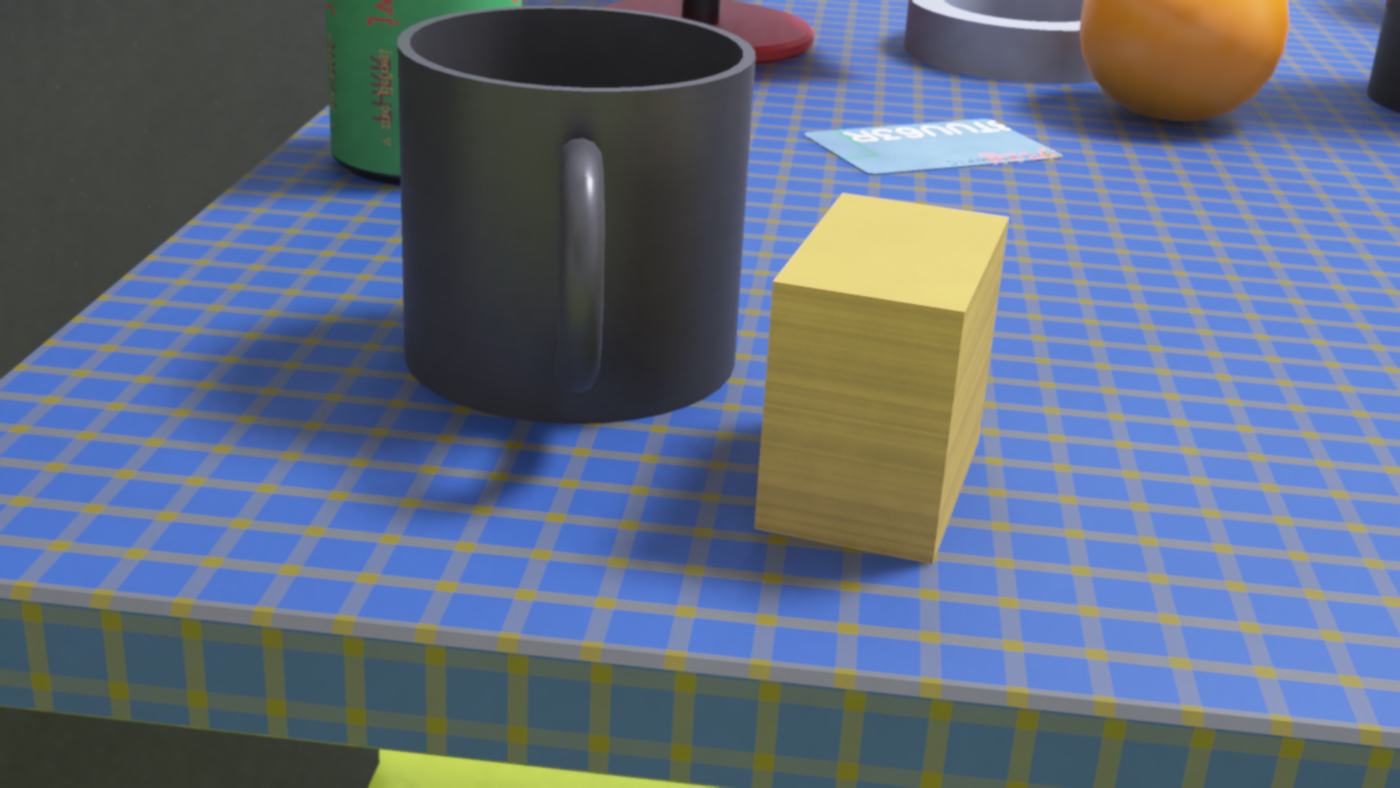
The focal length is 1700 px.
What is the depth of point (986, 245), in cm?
37.7
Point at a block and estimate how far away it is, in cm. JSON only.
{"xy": [878, 374], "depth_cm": 35.1}
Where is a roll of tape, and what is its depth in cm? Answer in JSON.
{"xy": [1000, 39], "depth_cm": 74.9}
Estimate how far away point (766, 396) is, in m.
0.361
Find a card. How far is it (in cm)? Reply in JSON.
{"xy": [930, 146], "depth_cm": 65.2}
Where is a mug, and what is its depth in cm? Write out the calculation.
Position in the image: (508, 209)
Endpoints: (401, 215), (744, 215)
Apparent span = 744 - 401 = 343 px
True span ≈ 8.5 cm
Depth = focal length × true span / apparent span = 1700 × 8.5 / 343 = 42.1 cm
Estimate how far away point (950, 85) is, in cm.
74.3
